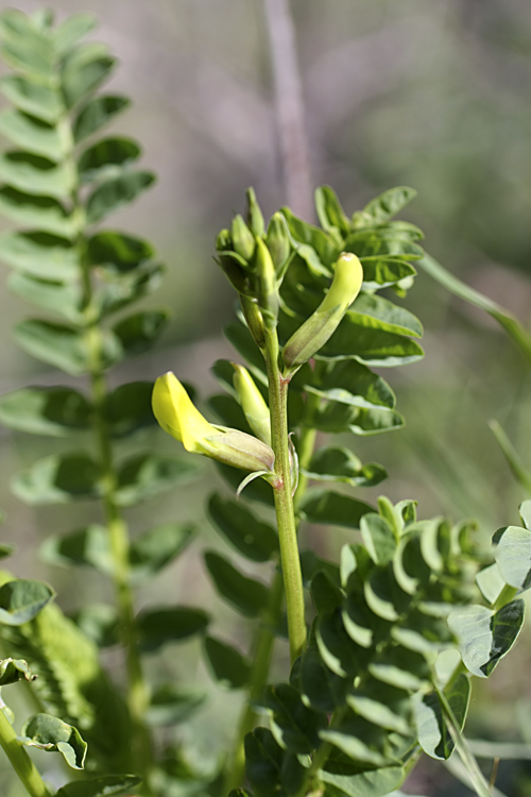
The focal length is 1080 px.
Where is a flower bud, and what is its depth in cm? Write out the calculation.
Pixel: (205, 431)
Endpoints: (153, 394), (273, 475)
Span in pixels = √((273 - 153)² + (475 - 394)²) = 145 px
Real span ≈ 2.3 cm
Depth = focal length · real span / span in pixels = 1080 · 2.3 / 145 = 17.1 cm
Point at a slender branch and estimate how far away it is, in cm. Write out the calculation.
Pixel: (110, 489)
Endpoints: (68, 122), (148, 792)
Span in pixels = √((148 - 68)² + (792 - 122)²) = 675 px
Real span ≈ 16.3 cm
Depth = focal length · real span / span in pixels = 1080 · 16.3 / 675 = 26.1 cm
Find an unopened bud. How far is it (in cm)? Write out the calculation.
Pixel: (326, 312)
Endpoints: (289, 369), (358, 259)
Span in pixels = √((358 - 289)² + (369 - 259)²) = 130 px
Real span ≈ 2.1 cm
Depth = focal length · real span / span in pixels = 1080 · 2.1 / 130 = 17.4 cm
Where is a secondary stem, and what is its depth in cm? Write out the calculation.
Pixel: (285, 498)
Endpoints: (269, 329), (297, 655)
Span in pixels = √((297 - 269)² + (655 - 329)²) = 327 px
Real span ≈ 5.1 cm
Depth = focal length · real span / span in pixels = 1080 · 5.1 / 327 = 16.8 cm
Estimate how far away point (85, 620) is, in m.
0.264
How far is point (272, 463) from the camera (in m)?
0.172
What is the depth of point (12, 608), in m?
0.186
